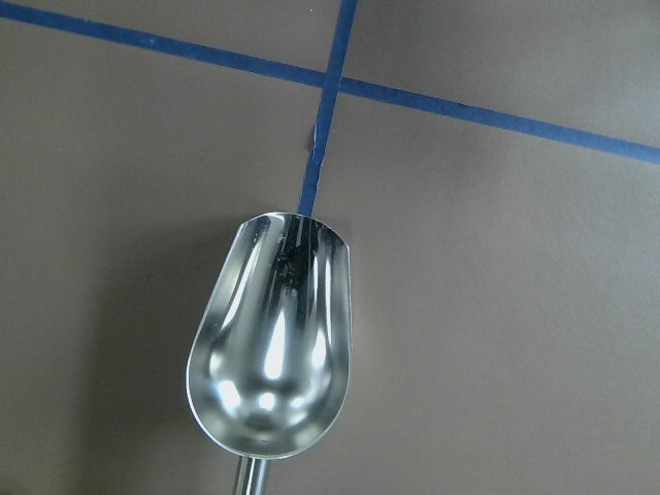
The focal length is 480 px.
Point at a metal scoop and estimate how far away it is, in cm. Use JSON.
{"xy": [269, 361], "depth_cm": 29.6}
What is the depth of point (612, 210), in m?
0.33
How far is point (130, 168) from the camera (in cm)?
31.4
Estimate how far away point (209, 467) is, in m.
0.33
